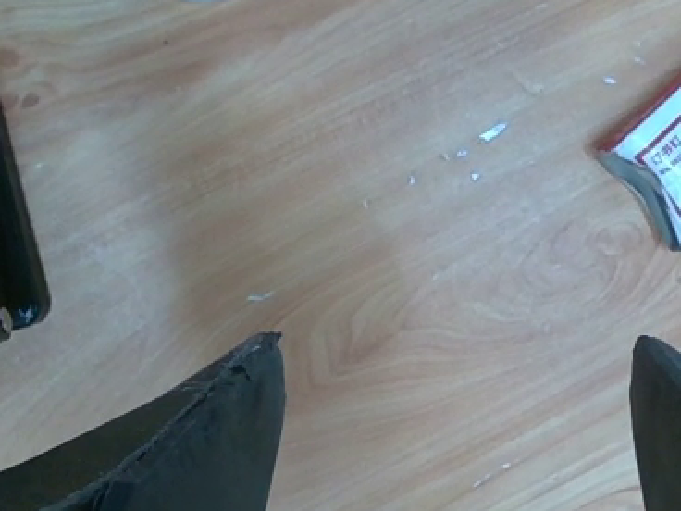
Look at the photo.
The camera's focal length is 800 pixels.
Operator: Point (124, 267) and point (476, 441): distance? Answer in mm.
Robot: 110
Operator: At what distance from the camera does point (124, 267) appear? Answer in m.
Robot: 0.218
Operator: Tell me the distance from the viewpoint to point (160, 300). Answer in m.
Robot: 0.220
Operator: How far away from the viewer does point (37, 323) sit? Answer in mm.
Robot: 215
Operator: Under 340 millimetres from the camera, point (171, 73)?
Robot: yes
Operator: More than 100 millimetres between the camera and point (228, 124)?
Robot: yes
